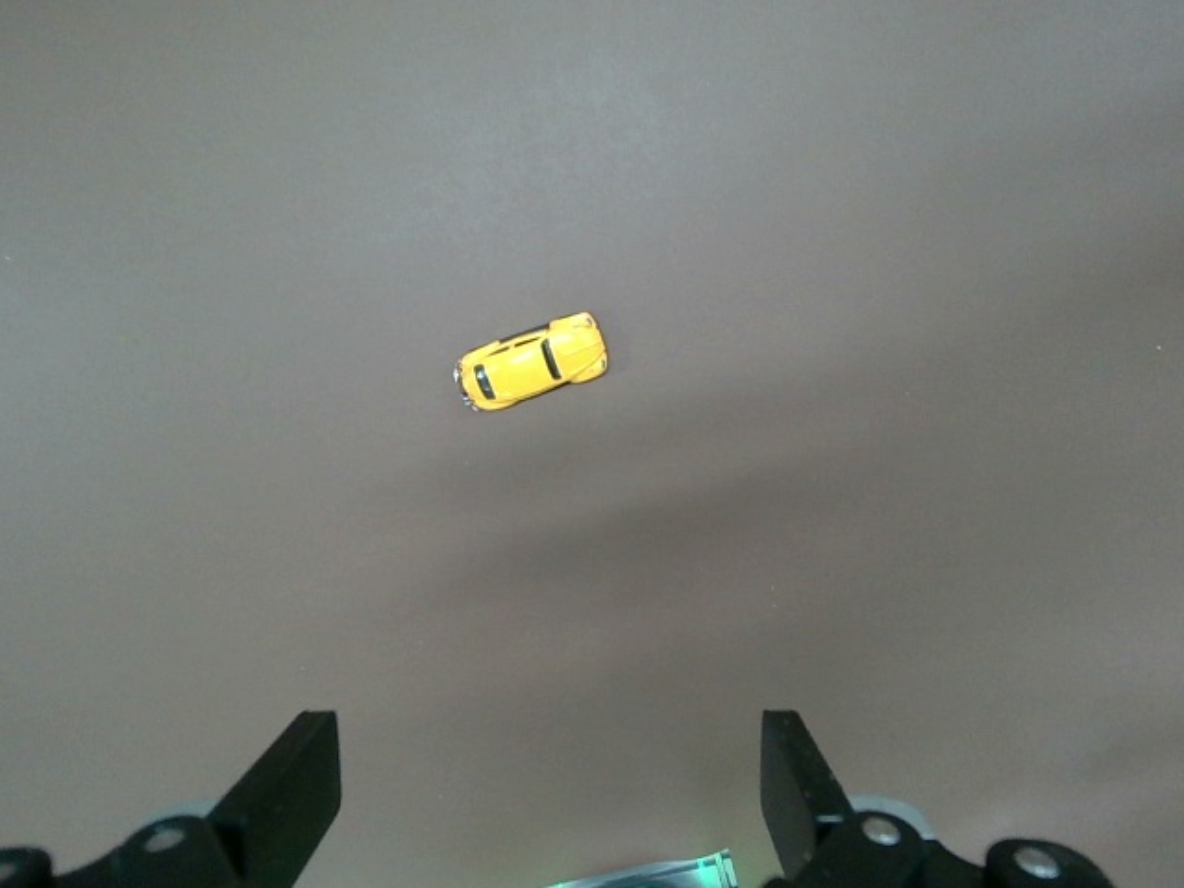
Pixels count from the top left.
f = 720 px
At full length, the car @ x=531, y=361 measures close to one hundred seven millimetres.
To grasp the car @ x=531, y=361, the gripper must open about forty-four millimetres.
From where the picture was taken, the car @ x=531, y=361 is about four hundred ninety-eight millimetres away.
